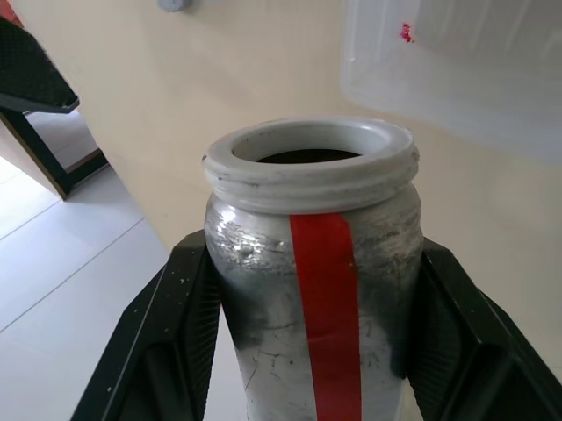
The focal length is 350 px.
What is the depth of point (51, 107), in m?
0.107
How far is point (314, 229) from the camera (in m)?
0.060
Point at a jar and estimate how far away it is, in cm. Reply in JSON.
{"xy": [314, 239], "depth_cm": 6.0}
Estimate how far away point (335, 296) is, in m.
0.064
